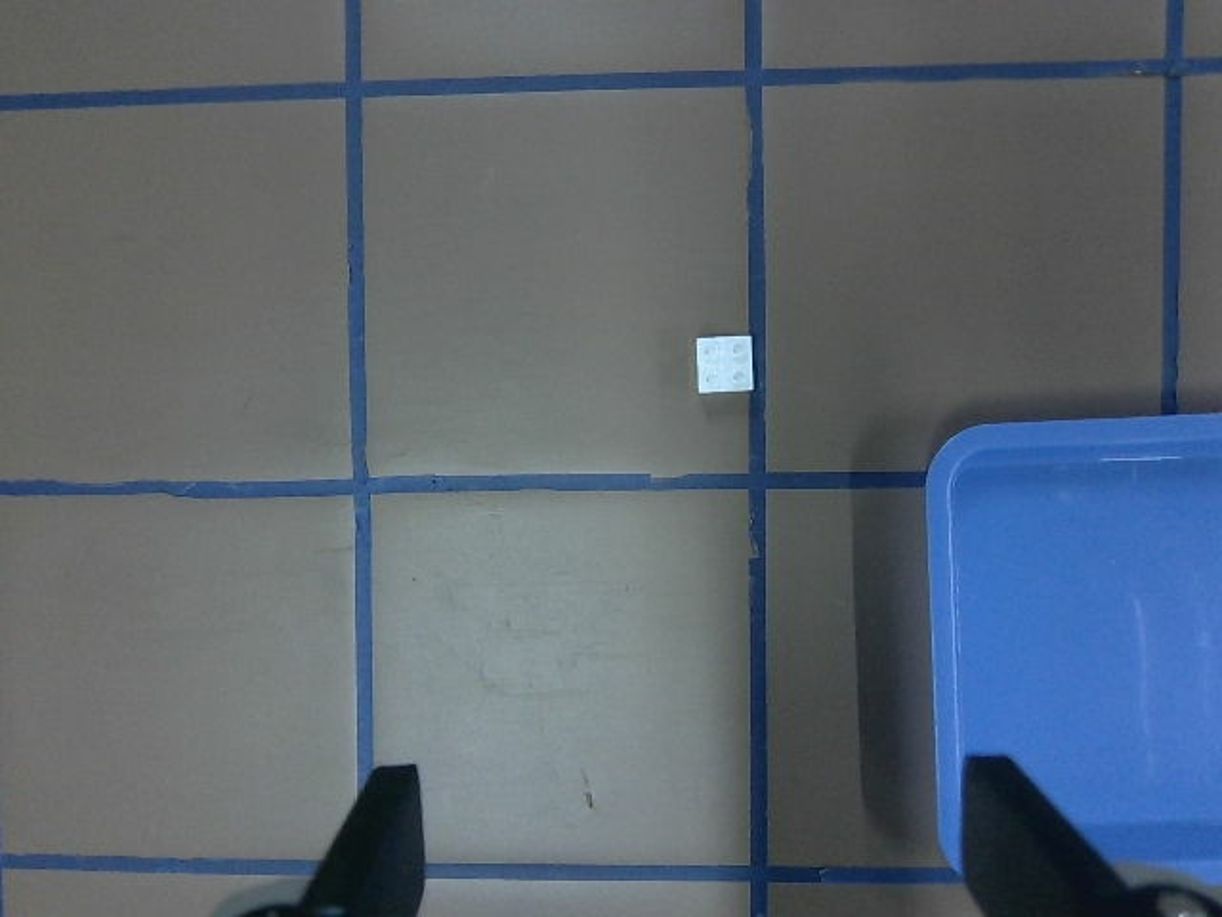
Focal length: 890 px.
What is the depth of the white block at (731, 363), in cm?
51.1
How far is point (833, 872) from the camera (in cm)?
53.3
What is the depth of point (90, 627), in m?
0.55
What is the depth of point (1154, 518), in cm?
51.9
